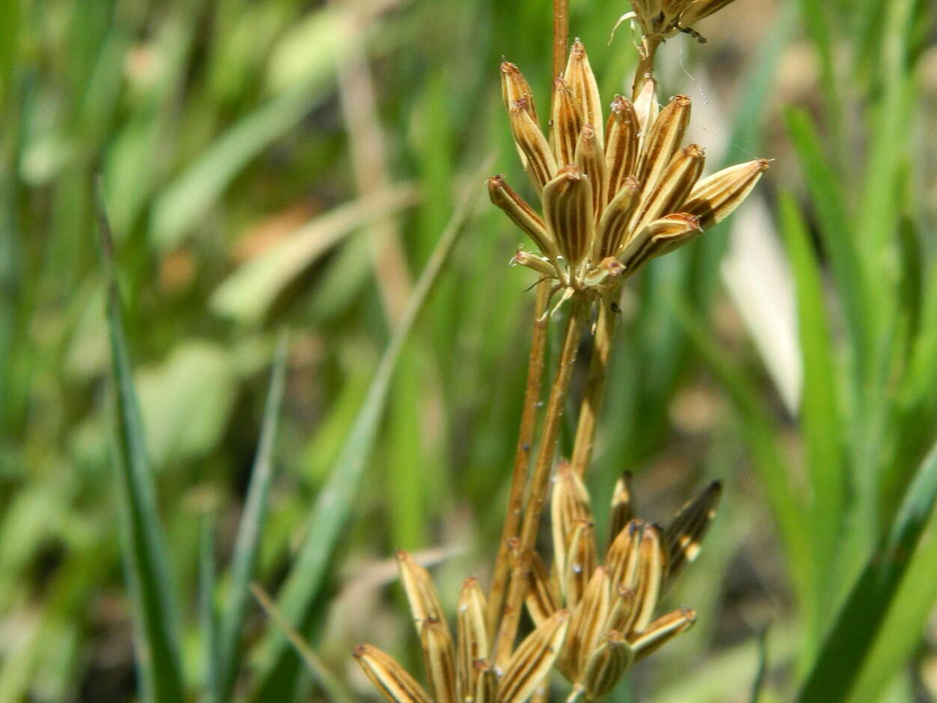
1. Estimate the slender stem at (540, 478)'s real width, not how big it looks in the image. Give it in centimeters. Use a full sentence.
A gripper closing on the slender stem at (540, 478) needs an opening of about 0.1 cm.
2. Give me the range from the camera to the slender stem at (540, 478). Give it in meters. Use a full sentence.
From the viewpoint of this photo, the slender stem at (540, 478) is 0.142 m away.
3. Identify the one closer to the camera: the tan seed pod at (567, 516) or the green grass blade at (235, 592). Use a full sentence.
Of the green grass blade at (235, 592) and the tan seed pod at (567, 516), the one nearer the lens is the tan seed pod.
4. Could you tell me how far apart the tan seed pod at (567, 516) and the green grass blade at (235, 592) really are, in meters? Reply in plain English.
Straight-line distance, the tan seed pod at (567, 516) to the green grass blade at (235, 592): 0.048 m.
